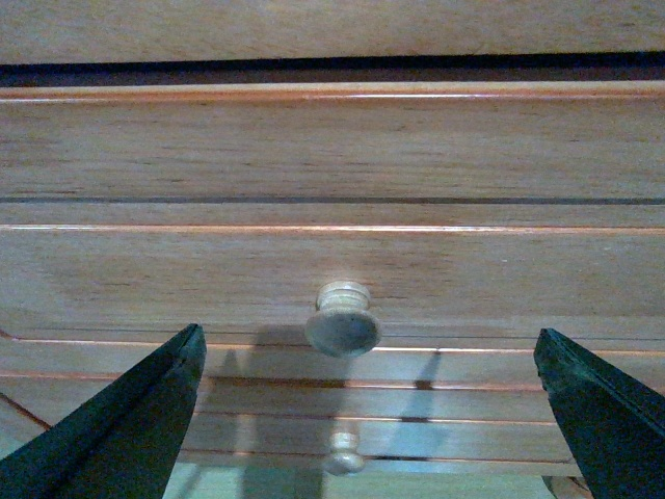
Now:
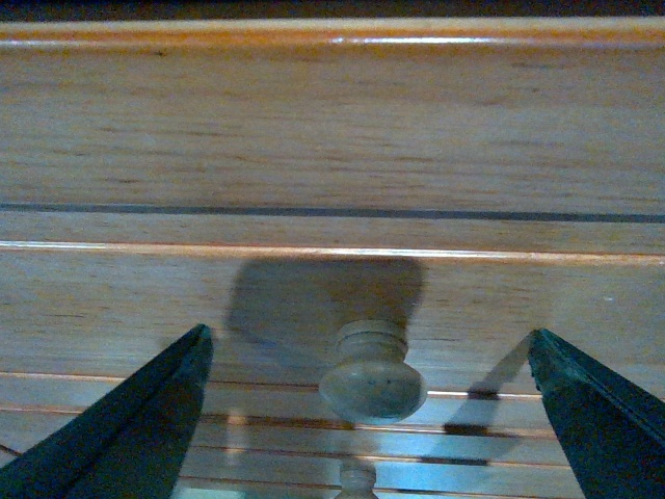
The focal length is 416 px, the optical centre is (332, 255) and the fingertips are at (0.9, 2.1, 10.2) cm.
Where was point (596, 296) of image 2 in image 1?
[495, 259]
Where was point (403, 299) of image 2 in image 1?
[362, 264]
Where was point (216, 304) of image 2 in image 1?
[229, 271]
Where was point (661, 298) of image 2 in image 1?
[540, 259]
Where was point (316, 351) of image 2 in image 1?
[305, 311]
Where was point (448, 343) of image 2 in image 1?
[399, 300]
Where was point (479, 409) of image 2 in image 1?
[434, 362]
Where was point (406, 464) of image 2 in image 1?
[383, 424]
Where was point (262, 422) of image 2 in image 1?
[265, 383]
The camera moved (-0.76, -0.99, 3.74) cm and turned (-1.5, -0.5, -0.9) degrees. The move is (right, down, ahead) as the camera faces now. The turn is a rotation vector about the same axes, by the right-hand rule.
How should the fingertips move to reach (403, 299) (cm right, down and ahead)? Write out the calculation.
In image 1: (362, 264)
Lens distortion: small
With the camera's turn undone = (362, 264) rotated by (1.5, 0.5, 0.9) degrees = (366, 254)
Parallax in y = 254 - 299 = -45 px
Pixels from centre = 254 - 255 = -1 px
Depth = (focal length · move down - pixels from centre · move ahead) / parallax = (416 · (-0.99) - (-1) · 3.74) / (-45) = (-411.84 - (-3.74)) / (-45) = -408.1 / (-45) = 9.1 cm
Right of the camera = (x - centre x) · depth / focal length = (403 - 332) · 9.1 / 416 = 1.6 cm
Down from the camera = (y - centre y) · depth / focal length = (299 - 255) · 9.1 / 416 = 1.0 cm
Offset = (right, down, depth) - fingertips = (1.6, 1.0, 9.1) - (0.9, 2.1, 10.2) = (0.7, -1.1, -1.1) cm
Is that point where the fingertips would close? maybe
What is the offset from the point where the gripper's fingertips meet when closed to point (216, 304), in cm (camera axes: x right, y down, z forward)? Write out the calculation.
In image 1: (229, 271)
Lens distortion: small
With the camera's turn undone = (229, 271) rotated by (1.5, 0.5, 0.9) degrees = (233, 258)
Parallax in y = 258 - 304 = -46 px
Pixels from centre = 258 - 255 = 3 px
Depth = (focal length · move down - pixels from centre · move ahead) / parallax = (416 · (-0.99) - 3 · 3.74) / (-46) = (-411.84 - 11.22) / (-46) = -423.06 / (-46) = 9.2 cm
Right of the camera = (x - centre x) · depth / focal length = (216 - 332) · 9.2 / 416 = -2.6 cm
Down from the camera = (y - centre y) · depth / focal length = (304 - 255) · 9.2 / 416 = 1.1 cm
Offset = (right, down, depth) - fingertips = (-2.6, 1.1, 9.2) - (0.9, 2.1, 10.2) = (-3.5, -1.0, -1.0) cm
Is that point where the fingertips would close? maybe
